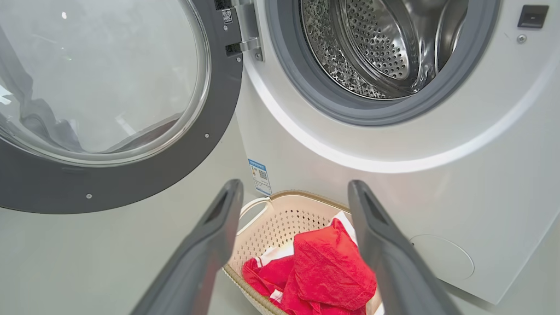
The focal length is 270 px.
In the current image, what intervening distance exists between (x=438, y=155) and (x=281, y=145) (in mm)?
295

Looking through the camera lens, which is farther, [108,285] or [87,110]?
[108,285]

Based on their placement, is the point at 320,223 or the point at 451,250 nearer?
the point at 451,250

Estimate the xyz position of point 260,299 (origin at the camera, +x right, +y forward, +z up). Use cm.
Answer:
(-2.8, 36.1, -19.8)

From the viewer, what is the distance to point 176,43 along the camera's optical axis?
0.404 m

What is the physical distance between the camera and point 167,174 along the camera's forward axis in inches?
17.74

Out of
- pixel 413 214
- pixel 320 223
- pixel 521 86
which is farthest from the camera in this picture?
pixel 320 223

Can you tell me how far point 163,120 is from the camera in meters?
0.421

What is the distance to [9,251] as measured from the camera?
69.3cm

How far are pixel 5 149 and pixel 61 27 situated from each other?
156mm

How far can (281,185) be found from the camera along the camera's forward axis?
2.111ft

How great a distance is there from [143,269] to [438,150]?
0.650 m

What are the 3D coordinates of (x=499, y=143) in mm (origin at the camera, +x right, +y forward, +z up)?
(263, 315, 17)

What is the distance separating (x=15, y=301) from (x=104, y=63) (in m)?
0.616

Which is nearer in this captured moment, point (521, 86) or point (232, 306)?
point (521, 86)

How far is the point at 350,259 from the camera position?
0.422 meters

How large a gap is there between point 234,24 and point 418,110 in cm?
31.9

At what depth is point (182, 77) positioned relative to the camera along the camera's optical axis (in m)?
0.423

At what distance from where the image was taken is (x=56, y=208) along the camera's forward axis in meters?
0.357

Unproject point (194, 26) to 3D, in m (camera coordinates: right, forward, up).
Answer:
(-0.125, 0.415, 0.193)

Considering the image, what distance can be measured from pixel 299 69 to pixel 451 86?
0.796ft

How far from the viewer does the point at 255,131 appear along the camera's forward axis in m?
0.606

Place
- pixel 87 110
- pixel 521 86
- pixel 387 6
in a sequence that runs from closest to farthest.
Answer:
pixel 521 86
pixel 87 110
pixel 387 6
